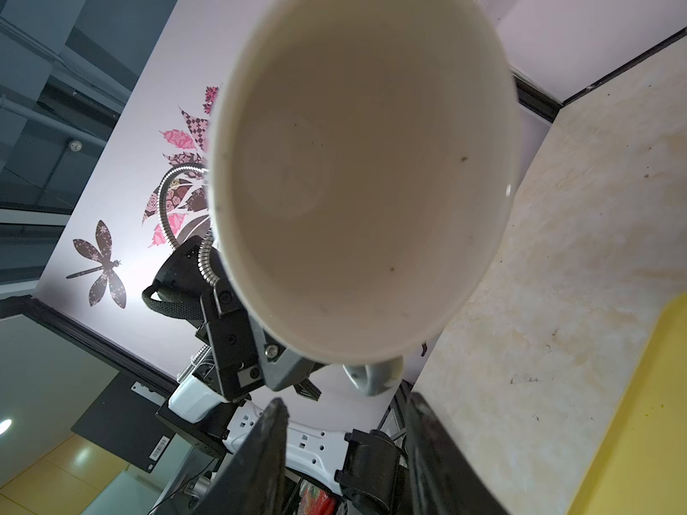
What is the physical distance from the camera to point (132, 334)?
73.7cm

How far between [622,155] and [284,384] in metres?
0.553

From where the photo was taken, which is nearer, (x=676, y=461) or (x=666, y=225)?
(x=676, y=461)

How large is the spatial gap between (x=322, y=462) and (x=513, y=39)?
2.728 ft

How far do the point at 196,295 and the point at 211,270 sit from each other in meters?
0.025

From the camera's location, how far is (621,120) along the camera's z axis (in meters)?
0.452

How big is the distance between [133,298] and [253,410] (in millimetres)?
467

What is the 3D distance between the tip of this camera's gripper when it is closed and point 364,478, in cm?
37.9

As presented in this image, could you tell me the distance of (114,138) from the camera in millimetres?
707

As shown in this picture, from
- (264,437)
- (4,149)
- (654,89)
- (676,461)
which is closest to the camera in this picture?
(264,437)

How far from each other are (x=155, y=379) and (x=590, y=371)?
33.72 inches

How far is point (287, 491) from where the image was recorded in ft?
3.717

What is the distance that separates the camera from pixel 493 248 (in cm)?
9.6

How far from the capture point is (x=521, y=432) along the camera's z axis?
0.366m

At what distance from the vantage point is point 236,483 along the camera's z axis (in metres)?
0.064

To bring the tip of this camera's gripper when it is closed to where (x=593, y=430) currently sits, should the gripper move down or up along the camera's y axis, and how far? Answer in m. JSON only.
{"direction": "down", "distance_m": 0.114}

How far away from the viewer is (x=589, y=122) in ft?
1.729

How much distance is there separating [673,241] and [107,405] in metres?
1.147

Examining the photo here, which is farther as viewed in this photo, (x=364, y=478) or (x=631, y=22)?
(x=631, y=22)

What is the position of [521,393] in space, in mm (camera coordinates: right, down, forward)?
(241, 172, 394)

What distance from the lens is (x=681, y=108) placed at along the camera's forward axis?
0.362 meters

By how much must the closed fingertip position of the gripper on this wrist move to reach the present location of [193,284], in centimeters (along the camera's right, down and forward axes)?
(-12.9, -2.6, 15.1)

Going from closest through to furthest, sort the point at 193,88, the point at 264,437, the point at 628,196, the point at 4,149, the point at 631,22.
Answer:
the point at 264,437
the point at 628,196
the point at 631,22
the point at 193,88
the point at 4,149

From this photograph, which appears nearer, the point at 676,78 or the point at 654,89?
the point at 676,78

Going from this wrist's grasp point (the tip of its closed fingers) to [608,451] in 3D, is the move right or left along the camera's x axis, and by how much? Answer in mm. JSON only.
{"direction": "right", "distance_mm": 241}

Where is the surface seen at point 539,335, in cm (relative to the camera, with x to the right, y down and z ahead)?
(27.9, 10.2, 41.0)

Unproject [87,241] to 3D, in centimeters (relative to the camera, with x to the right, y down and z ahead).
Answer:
(-63.7, -3.7, 72.3)
